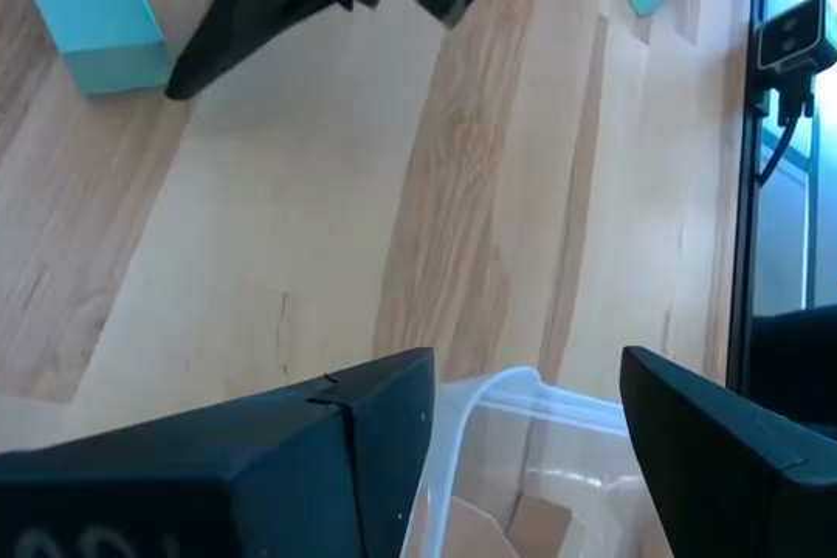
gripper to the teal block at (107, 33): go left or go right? Left
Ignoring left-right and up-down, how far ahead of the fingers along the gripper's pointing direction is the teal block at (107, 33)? 8.1 centimetres
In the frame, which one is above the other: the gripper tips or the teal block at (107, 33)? The teal block at (107, 33)
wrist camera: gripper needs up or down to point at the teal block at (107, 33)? Up
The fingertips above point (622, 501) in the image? Yes
